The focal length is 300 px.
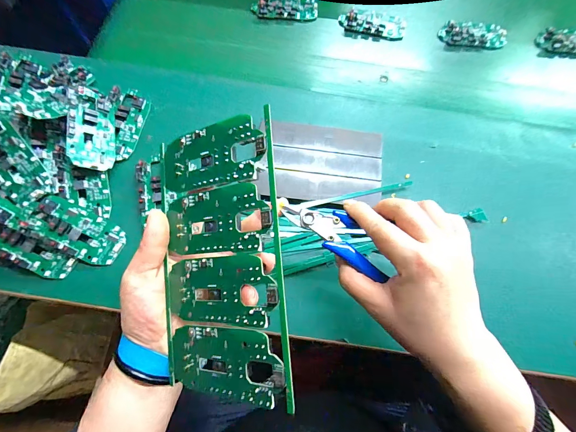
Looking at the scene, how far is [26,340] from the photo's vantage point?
1.370 feet

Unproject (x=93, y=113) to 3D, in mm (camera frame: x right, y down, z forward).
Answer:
(-216, -114, 331)

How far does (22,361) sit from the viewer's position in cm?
40.8

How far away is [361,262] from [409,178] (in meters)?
0.171

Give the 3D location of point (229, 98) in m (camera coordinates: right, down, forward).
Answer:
(-0.074, -0.149, 0.377)

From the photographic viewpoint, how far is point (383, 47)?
0.434 metres

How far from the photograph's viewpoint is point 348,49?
0.430 m

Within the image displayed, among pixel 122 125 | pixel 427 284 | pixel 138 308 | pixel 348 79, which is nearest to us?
pixel 427 284

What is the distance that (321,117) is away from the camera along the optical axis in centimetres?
37.0

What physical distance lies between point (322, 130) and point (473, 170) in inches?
7.65

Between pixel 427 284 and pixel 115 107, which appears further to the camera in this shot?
pixel 115 107

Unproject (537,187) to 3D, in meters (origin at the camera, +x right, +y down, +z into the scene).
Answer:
(0.304, -0.035, 0.357)

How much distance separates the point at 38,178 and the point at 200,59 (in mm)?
247

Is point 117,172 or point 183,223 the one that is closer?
point 183,223

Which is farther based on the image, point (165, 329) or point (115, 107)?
point (115, 107)

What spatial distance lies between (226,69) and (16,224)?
0.299 m

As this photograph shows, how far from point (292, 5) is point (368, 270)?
41.8 centimetres

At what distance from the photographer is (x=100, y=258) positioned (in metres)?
0.308

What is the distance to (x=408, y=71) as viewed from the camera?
42.2cm

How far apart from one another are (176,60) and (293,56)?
161 millimetres

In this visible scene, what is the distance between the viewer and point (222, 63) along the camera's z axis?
0.408 metres

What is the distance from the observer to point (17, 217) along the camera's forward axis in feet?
0.972

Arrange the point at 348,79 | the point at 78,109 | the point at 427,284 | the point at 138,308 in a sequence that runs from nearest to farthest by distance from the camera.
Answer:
the point at 427,284 < the point at 138,308 < the point at 78,109 < the point at 348,79
